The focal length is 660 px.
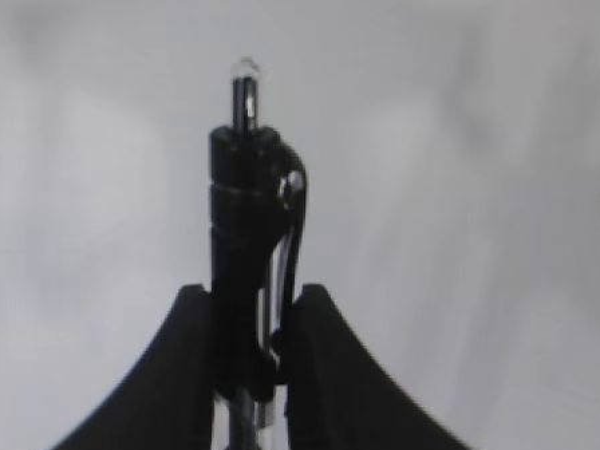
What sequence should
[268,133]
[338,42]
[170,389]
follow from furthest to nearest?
1. [338,42]
2. [268,133]
3. [170,389]

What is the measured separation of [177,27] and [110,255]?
0.273ft

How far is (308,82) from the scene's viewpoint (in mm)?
224

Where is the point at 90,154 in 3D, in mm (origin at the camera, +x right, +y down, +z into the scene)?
(-74, -25, 226)

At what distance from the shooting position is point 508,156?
0.226 m

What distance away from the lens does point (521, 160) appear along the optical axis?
0.226 metres

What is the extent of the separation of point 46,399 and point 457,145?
0.168m

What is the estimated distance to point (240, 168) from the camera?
10.3 cm

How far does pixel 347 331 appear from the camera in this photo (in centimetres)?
10.0

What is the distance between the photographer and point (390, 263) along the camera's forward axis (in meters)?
0.229

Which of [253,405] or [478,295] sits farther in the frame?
[478,295]

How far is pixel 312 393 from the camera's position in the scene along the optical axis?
8.8 centimetres

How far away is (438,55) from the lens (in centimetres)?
22.2

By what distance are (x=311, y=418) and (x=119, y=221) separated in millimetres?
156

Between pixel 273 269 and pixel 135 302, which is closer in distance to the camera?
pixel 273 269

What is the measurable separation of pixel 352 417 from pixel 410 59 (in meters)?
0.167

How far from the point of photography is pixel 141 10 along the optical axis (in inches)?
8.72

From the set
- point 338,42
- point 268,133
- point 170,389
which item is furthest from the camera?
point 338,42

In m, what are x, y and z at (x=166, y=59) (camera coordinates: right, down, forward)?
(-0.046, -0.058, 0.223)

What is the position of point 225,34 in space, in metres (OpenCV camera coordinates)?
(-0.026, -0.066, 0.222)

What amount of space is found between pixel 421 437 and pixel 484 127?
16.7cm

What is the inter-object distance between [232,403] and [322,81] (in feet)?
0.437

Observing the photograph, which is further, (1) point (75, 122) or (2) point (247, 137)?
(1) point (75, 122)
